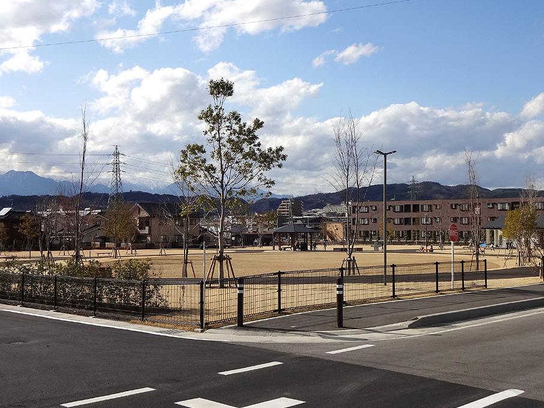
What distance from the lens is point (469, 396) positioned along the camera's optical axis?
761 centimetres

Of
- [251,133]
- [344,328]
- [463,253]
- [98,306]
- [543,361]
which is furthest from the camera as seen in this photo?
[463,253]

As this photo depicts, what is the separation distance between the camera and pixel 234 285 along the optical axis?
23618 mm

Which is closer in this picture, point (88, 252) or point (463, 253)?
point (463, 253)

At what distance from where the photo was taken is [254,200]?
98.2ft

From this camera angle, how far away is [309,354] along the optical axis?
1063 cm

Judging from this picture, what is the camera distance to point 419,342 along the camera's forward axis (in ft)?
39.0

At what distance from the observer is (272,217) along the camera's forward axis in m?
28.4

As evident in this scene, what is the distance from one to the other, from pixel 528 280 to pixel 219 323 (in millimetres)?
19348

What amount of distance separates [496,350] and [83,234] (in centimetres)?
3795

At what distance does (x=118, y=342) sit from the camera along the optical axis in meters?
11.9

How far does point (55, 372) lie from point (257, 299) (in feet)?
30.9

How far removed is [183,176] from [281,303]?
40.1ft

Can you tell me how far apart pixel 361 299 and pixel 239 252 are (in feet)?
184

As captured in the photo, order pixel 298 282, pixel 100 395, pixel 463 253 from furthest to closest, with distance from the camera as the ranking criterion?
pixel 463 253 > pixel 298 282 > pixel 100 395

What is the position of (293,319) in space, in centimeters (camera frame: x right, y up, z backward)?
(57, -306, -1463)

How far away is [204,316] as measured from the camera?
607 inches

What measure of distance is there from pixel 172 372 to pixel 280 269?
29.4 meters

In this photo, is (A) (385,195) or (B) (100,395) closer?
(B) (100,395)

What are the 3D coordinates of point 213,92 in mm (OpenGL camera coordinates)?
(-2851, 5439, -27309)

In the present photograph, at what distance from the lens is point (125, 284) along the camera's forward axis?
15.8 metres

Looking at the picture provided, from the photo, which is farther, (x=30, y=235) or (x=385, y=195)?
(x=30, y=235)

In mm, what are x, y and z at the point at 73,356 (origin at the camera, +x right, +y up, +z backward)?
(-3749, -2867, -10508)
